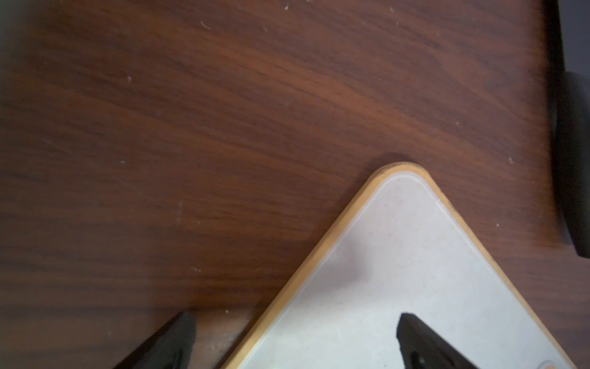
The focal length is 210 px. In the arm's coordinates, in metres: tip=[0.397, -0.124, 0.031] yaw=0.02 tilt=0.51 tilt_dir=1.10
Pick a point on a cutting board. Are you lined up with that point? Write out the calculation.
Cutting board: at (398, 258)
Going straight down, the gripper lands at: (289, 298)
Gap right in the image ≈ 0.065 m
Gap up in the image ≈ 0.015 m
Image right, in the arm's axes = (cos(yaw), sin(yaw)) = (cos(0.02), sin(0.02)) = (1.000, 0.020)
Image up, in the arm's axes = (-sin(yaw), cos(yaw)) = (-0.020, 1.000)
Move = gap right × image right + gap up × image up = 0.065 × (1.000, 0.020) + 0.015 × (-0.020, 1.000) = (0.065, 0.016) m
Target = tip + move = (0.397, -0.124) + (0.065, 0.016) = (0.462, -0.108) m
Length of the move = √(0.065² + 0.016²) = 0.067 m
Lined up (within 0.02 m)? 0.067 ≥ 0.02, so no
